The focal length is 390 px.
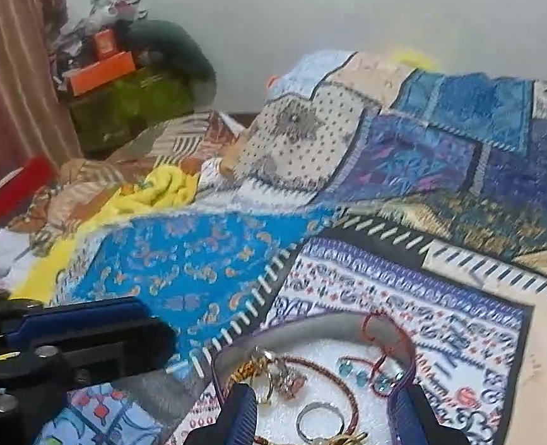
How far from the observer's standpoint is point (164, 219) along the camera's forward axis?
1.236 ft

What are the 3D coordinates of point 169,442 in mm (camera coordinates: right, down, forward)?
(-62, 118, 187)

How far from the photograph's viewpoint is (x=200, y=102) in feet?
6.252

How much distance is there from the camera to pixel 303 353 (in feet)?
0.635

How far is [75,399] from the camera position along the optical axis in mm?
205

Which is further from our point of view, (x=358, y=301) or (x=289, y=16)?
(x=289, y=16)

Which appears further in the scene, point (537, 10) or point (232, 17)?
point (232, 17)

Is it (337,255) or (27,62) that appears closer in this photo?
(337,255)

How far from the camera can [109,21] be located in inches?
57.64

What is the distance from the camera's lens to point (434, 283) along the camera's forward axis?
24.7 centimetres

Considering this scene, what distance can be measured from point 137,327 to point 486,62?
4.789 ft

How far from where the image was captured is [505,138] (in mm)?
584

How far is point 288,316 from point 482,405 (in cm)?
13.5

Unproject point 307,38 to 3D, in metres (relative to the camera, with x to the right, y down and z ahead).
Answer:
(0.116, -0.761, 1.476)

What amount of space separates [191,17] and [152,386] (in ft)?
6.011

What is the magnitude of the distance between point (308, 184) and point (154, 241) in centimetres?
28.0

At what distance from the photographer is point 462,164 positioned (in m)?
0.535

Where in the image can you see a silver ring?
[318, 420]
